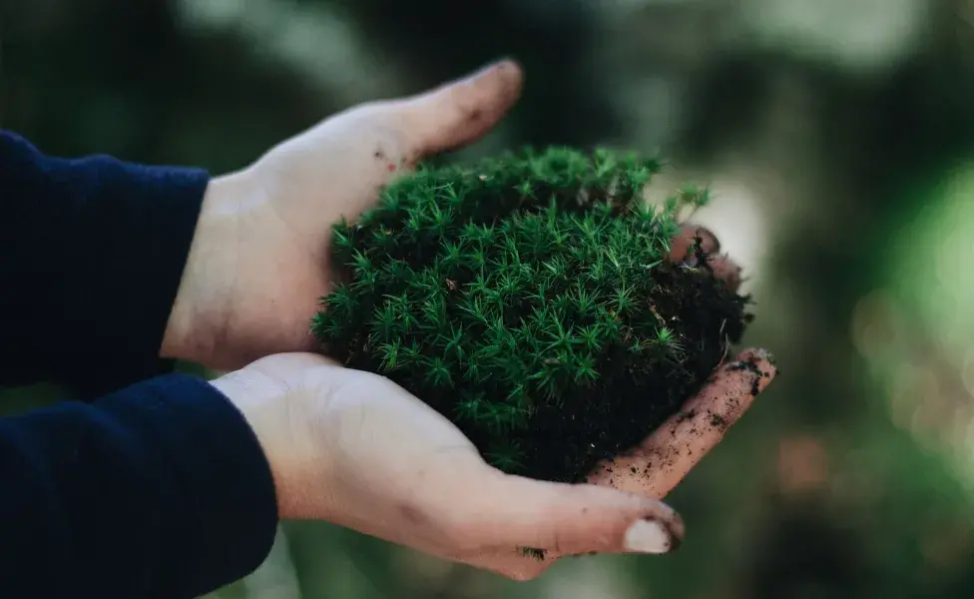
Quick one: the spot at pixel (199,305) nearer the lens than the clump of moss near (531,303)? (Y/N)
N
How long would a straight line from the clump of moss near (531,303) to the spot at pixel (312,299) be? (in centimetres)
8.9 centimetres
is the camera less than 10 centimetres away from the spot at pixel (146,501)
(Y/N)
N
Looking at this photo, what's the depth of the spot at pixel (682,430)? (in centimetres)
29.3 centimetres
